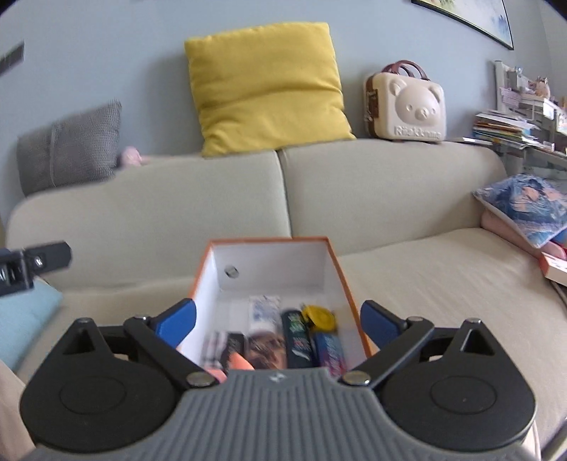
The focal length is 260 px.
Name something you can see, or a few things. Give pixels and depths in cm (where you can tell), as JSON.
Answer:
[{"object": "blue patterned pillow", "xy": [525, 206]}, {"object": "orange box", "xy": [337, 271], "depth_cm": 42.7}, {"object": "white tube", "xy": [264, 312], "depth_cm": 48.8}, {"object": "dark can", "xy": [296, 339], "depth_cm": 38.7}, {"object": "blue pack", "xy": [330, 349], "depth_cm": 37.5}]

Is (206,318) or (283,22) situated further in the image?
(283,22)

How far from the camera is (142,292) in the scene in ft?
1.89

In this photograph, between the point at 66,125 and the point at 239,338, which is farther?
the point at 66,125

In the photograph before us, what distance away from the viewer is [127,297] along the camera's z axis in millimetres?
556

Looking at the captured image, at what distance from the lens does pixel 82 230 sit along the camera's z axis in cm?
62.2

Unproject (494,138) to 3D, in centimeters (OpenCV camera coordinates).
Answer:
(91.0, -43.0, 80.0)

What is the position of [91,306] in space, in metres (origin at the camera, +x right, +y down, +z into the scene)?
(-0.471, 0.165, 0.521)

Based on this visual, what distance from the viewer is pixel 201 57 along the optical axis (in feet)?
2.00

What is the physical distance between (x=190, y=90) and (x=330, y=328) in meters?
0.77

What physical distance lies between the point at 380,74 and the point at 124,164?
85.1cm

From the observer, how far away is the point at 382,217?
0.73 metres

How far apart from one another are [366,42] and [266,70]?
42.4 cm

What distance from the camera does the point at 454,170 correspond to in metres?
0.75

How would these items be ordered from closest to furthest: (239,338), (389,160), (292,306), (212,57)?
(239,338)
(292,306)
(212,57)
(389,160)

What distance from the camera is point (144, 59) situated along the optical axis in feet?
2.08

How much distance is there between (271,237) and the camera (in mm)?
699

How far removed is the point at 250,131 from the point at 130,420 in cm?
74.1
